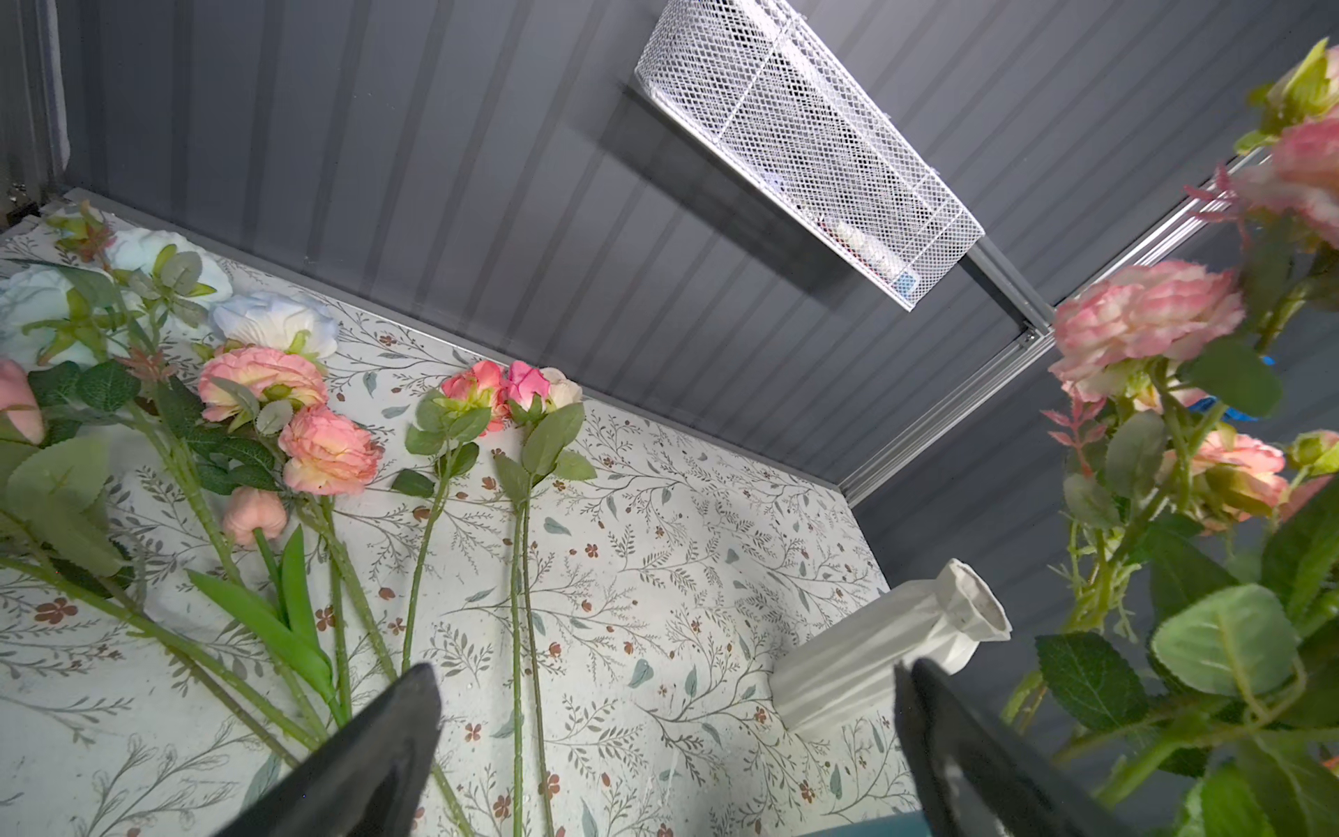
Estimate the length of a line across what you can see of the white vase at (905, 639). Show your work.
Actual size ≈ 24.7 cm
Endpoints: (776, 710), (992, 593)
Size in pixels = sqrt((992 - 776)^2 + (710 - 593)^2) = 246 px
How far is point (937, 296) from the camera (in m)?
0.730
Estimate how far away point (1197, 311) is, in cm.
19.4
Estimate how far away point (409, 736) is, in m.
0.083
